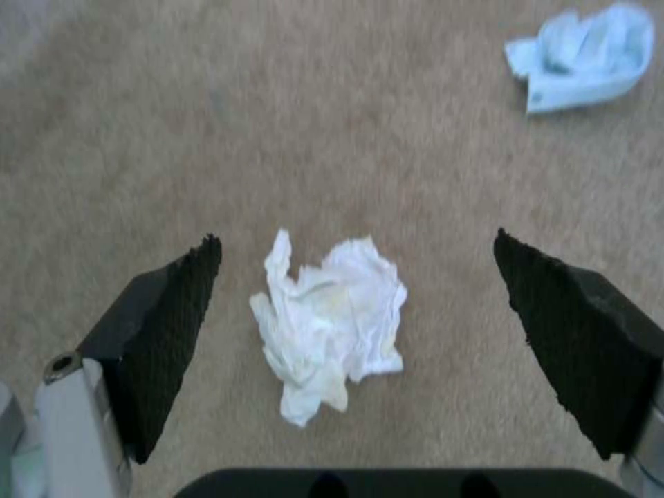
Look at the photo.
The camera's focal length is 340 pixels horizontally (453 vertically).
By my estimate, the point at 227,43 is 35 centimeters from the camera.
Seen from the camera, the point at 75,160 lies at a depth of 30 centimeters.
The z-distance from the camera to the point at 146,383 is 8 centimeters.
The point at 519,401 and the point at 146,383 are 23 centimeters apart.
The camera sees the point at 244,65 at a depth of 34 centimeters.
